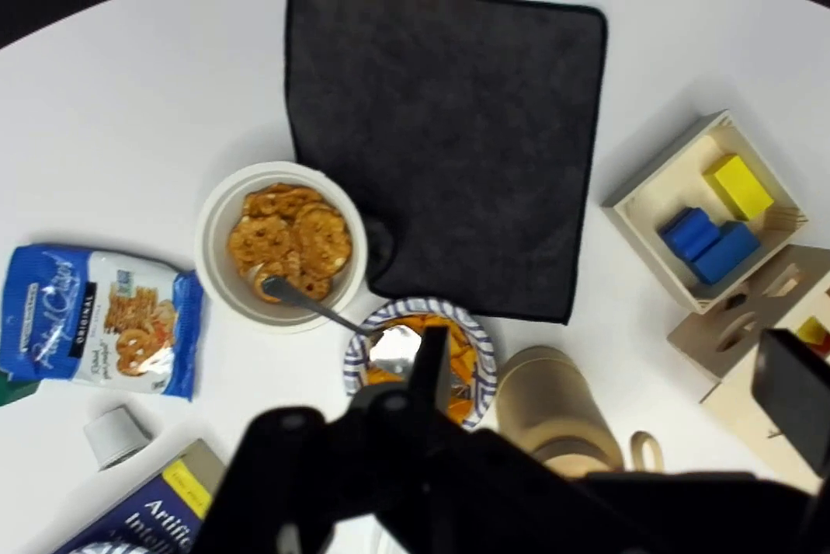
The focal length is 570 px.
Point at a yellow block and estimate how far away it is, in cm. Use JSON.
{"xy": [727, 175], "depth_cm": 54.2}
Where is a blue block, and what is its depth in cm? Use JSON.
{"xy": [738, 243], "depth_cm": 54.9}
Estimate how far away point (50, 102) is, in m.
0.552
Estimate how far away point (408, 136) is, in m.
0.556
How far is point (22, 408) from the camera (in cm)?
59.3
